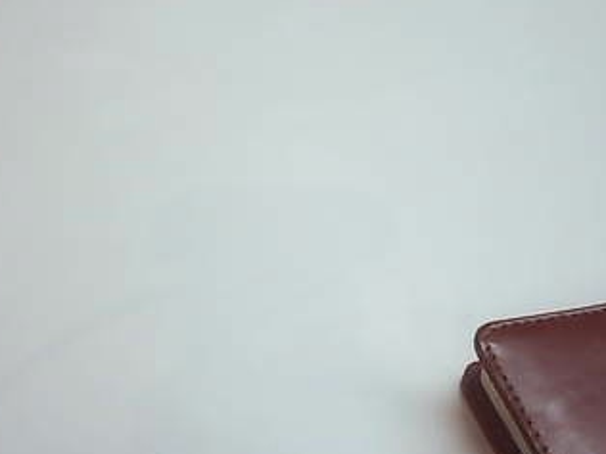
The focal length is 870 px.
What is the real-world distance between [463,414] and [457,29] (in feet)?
0.812

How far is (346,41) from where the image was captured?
1.400 feet

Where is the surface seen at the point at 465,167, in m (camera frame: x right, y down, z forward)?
(0.067, -0.025, 0.356)

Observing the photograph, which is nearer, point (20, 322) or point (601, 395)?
point (601, 395)

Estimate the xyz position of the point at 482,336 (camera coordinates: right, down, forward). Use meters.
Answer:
(0.053, 0.032, 0.256)

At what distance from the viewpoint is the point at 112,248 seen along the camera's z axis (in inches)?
11.85

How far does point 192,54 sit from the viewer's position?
0.402 m

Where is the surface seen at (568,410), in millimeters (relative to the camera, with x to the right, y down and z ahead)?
(72, 50, 238)

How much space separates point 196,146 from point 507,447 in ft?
0.562

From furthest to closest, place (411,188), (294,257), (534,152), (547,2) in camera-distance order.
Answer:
(547,2), (534,152), (411,188), (294,257)

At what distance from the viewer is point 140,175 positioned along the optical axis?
33.2 centimetres

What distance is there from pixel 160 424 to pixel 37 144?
14.1 cm

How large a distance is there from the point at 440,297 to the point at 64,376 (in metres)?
0.124

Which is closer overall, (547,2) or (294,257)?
(294,257)

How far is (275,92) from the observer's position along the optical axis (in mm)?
385

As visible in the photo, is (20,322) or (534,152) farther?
(534,152)

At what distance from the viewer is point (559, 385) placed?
0.244 m

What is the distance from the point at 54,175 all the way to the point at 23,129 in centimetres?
3.3

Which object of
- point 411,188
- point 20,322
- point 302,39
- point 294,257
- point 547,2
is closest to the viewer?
point 20,322

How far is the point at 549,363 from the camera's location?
0.250m

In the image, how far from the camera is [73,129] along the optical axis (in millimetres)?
350

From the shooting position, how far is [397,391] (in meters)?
0.265

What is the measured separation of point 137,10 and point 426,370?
0.821ft
